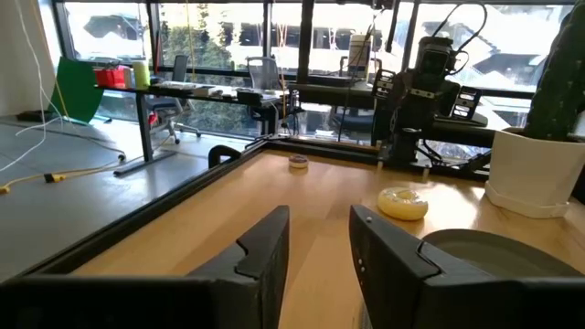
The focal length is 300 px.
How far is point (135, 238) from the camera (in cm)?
39.3
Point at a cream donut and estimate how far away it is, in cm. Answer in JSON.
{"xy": [403, 202], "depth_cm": 48.7}
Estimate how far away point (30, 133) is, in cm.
362.6
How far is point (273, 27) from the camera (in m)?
2.883
